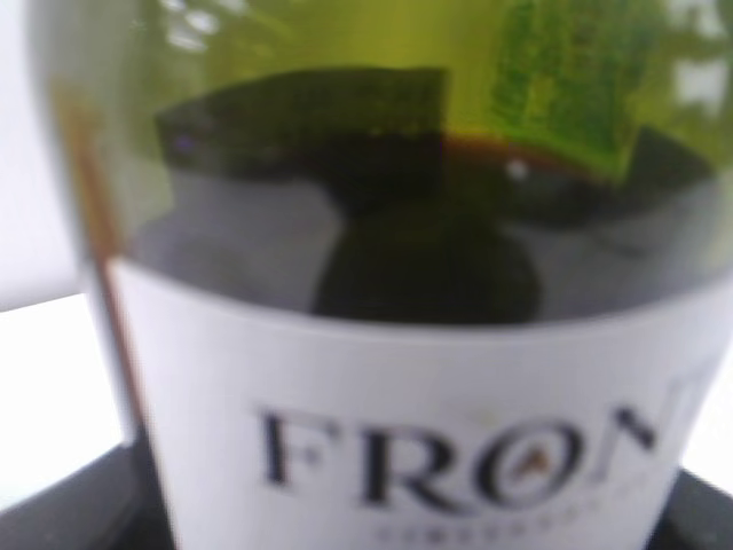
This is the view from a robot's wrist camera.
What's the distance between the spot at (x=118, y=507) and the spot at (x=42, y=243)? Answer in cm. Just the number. 23.7
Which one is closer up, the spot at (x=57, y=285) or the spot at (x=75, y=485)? spot at (x=75, y=485)
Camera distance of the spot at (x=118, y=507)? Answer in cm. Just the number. 7.0
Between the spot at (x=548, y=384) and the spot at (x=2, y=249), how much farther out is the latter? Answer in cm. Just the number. 22.6
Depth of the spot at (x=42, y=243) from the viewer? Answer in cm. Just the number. 26.9
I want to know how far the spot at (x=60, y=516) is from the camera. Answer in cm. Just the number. 6.7
